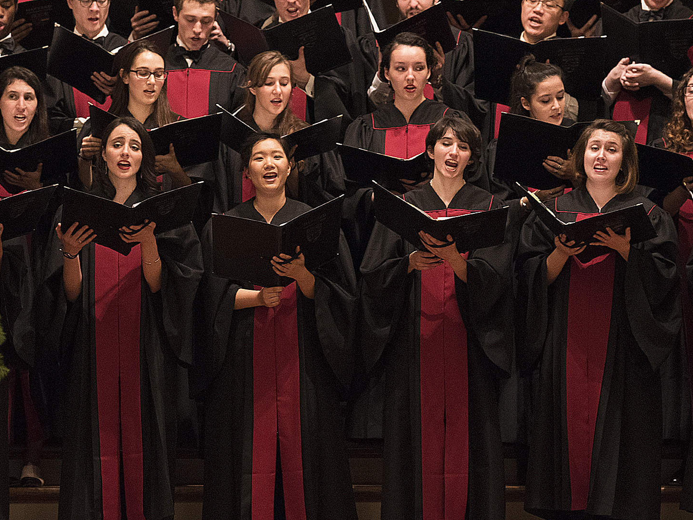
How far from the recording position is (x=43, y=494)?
1126 centimetres

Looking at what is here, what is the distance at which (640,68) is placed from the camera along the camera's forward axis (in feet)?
40.2

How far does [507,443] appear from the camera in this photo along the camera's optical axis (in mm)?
11476

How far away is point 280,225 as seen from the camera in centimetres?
1012

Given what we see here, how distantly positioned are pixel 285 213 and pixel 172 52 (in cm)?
216

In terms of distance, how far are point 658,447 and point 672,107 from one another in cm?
174

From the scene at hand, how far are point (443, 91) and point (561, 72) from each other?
3.83ft

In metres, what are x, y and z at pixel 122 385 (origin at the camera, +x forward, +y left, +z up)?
(11.02, 0.82, -0.46)

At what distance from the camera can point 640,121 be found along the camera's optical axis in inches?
497

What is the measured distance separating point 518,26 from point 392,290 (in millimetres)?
2385

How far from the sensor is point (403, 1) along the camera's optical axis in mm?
13528

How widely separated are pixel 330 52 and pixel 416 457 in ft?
7.68

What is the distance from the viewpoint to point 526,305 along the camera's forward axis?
36.8 feet

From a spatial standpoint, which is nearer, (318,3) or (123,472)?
(123,472)

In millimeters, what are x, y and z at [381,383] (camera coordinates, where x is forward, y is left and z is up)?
(11329, -131, -463)

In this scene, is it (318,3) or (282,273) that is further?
(318,3)

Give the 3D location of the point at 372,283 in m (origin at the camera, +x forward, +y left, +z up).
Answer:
(11.07, -0.10, -0.09)

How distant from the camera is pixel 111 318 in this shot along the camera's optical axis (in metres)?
11.1

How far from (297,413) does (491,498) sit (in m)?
0.78

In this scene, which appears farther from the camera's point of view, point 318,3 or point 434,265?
point 318,3

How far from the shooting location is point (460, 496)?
10.8 meters
